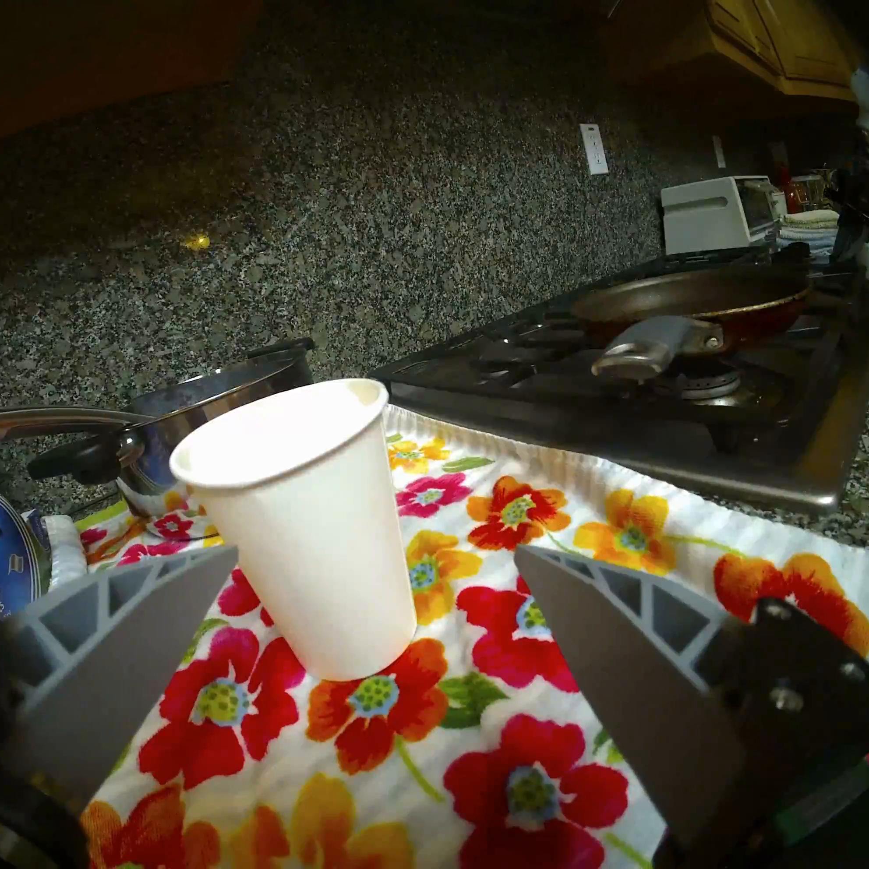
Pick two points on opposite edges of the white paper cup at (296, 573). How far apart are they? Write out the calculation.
Real span ≈ 12.0 cm
Opposite edges: (274, 394), (309, 671)
Apparent span = sqrt((309 - 274)^2 + (671 - 394)^2) = 279 px
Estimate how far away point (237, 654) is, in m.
0.20
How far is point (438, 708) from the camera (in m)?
0.15
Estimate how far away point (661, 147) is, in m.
0.96
